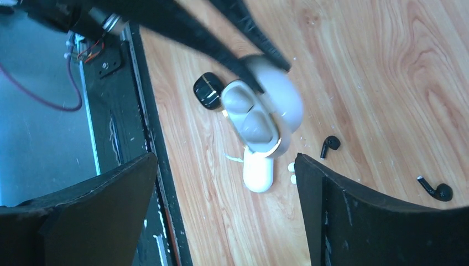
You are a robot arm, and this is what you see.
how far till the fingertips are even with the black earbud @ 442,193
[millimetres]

Around 24 millimetres.

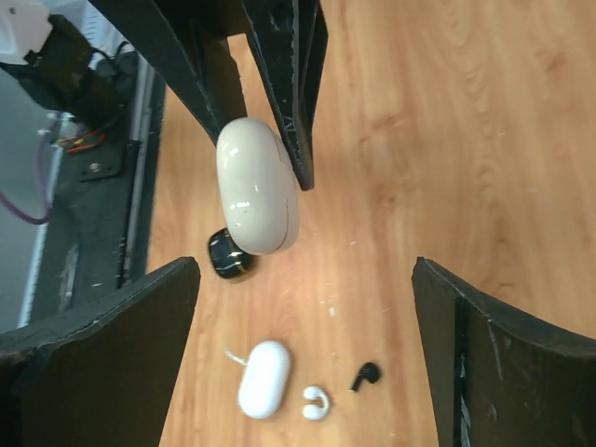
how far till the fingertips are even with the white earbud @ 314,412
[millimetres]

Around 12 millimetres.

